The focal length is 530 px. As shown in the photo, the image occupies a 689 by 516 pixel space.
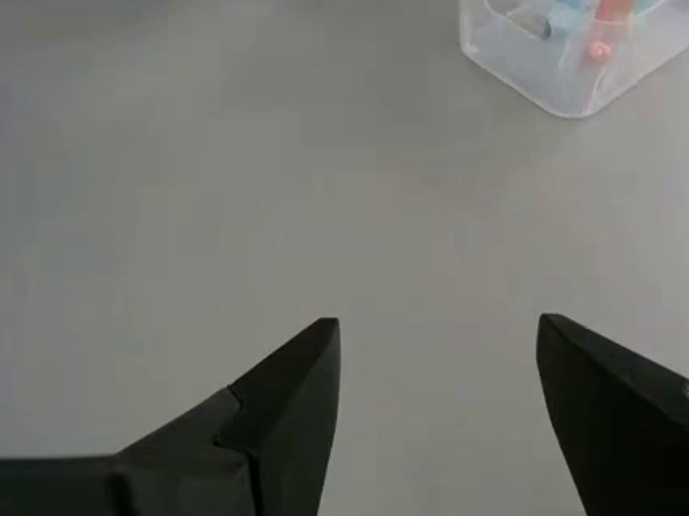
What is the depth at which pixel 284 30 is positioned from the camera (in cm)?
42.7

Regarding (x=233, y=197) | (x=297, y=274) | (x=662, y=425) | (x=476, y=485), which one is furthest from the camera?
(x=233, y=197)

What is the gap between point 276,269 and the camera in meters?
0.30

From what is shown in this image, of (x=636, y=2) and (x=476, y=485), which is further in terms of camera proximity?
(x=636, y=2)

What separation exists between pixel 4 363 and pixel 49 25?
0.30 m

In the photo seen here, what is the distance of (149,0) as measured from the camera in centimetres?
46.0

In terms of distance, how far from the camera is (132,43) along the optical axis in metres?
0.43

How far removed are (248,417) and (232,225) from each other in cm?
26.3

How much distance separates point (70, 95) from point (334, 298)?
259mm

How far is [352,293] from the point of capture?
0.950 ft

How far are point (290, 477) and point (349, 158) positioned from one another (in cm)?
28.8

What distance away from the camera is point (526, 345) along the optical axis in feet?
0.86

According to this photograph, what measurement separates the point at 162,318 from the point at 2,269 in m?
0.10

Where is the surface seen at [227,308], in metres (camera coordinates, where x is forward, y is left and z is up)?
(0.291, 0.062, -0.027)

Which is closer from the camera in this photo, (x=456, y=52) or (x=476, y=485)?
(x=476, y=485)

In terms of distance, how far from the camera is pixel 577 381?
3.36 inches

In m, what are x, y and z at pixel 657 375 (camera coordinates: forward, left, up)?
(0.073, -0.046, -0.017)

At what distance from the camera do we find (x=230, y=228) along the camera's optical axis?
12.62 inches

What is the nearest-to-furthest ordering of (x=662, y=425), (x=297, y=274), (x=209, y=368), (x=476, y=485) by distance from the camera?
(x=662, y=425) < (x=476, y=485) < (x=209, y=368) < (x=297, y=274)

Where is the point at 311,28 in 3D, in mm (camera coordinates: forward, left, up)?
(425, 25, 183)

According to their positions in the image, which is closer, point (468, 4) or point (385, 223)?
point (385, 223)

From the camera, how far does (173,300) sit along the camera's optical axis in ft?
0.97

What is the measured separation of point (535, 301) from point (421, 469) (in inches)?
4.21
